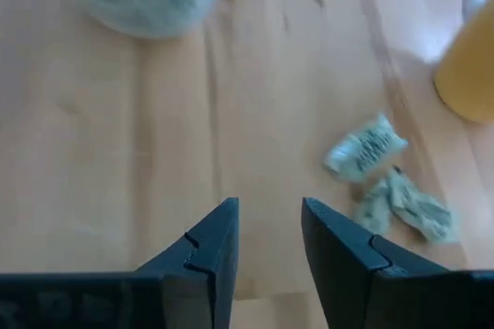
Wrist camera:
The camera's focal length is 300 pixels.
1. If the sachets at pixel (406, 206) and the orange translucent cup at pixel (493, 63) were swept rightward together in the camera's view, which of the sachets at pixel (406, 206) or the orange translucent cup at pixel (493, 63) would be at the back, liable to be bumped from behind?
The sachets.
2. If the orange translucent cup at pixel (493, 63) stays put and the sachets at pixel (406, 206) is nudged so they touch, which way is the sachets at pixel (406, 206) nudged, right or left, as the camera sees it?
Right.
